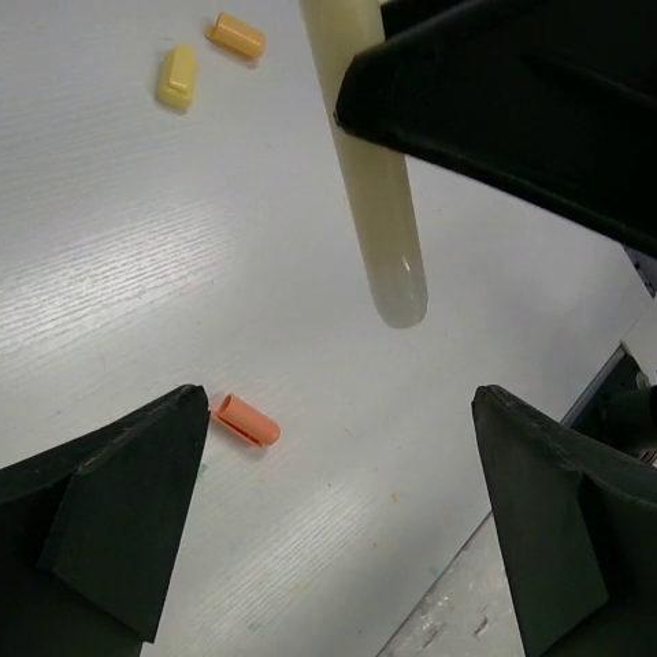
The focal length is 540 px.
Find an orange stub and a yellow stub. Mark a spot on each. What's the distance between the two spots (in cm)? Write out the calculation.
Orange stub: pixel (236, 414), depth ~ 33.0 cm
Yellow stub: pixel (174, 89), depth ~ 38.0 cm
Gap in the image plane ~ 23.1 cm
Depth gap = 38.0 - 33.0 = 5.0 cm
Straight-line distance = sqrt(gap in the image plane**2 + depth gap**2) = sqrt(23.1**2 + 5.0**2) = 23.6 cm
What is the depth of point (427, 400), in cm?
44.2
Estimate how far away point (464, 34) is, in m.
0.09
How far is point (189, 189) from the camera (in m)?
0.38
